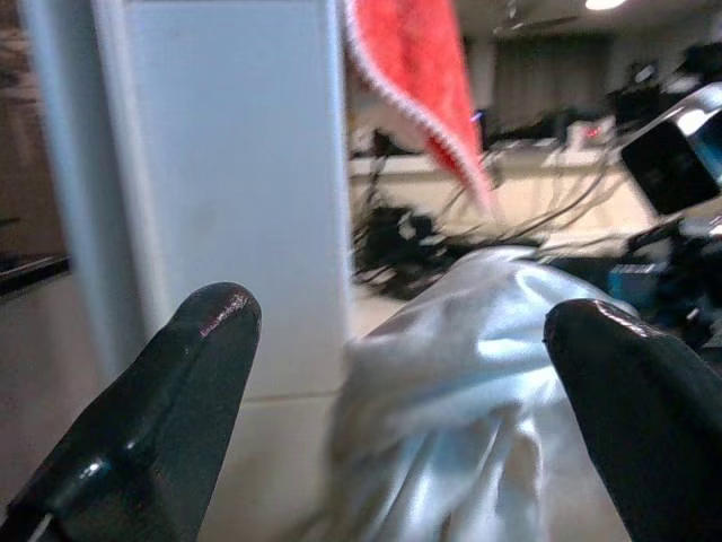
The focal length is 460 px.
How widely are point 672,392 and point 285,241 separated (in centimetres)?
27.3

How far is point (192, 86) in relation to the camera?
285mm

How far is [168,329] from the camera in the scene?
0.250ft

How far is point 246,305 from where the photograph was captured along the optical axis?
0.301 ft

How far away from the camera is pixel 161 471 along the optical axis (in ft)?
0.199

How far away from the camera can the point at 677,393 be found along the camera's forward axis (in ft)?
0.213

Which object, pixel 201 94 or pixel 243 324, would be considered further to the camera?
pixel 201 94

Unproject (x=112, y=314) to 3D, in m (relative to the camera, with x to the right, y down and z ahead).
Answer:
(-0.169, 0.030, 0.306)

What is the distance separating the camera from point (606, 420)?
0.263ft

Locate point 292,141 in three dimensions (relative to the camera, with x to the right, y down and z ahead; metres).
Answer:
(-0.047, -0.085, 0.303)

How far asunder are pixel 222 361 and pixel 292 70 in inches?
10.15

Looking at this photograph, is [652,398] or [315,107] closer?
[652,398]

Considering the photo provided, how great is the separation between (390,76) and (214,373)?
324 mm

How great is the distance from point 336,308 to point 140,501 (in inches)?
10.97

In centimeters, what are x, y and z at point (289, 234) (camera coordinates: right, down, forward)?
(-5.2, -2.5, 31.7)

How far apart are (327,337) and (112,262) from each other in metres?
0.154

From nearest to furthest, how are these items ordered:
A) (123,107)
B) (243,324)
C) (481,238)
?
(243,324) < (123,107) < (481,238)

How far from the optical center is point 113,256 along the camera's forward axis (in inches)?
11.80

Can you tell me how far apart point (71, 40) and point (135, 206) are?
0.332 ft

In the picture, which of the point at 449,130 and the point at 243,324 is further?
the point at 449,130

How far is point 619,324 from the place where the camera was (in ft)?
0.267

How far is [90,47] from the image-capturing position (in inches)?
10.74

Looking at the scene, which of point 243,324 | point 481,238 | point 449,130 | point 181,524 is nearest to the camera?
point 181,524
